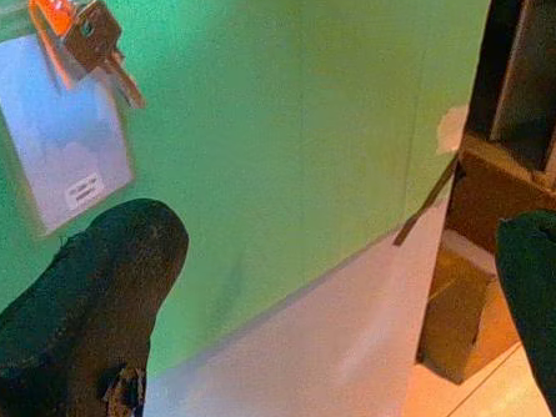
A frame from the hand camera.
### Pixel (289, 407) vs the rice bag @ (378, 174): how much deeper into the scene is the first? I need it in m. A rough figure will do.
I can't tell, because I don't see any rice bag.

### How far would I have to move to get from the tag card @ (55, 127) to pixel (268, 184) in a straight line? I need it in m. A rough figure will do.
0.14 m

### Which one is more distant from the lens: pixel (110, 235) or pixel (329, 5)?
pixel (329, 5)

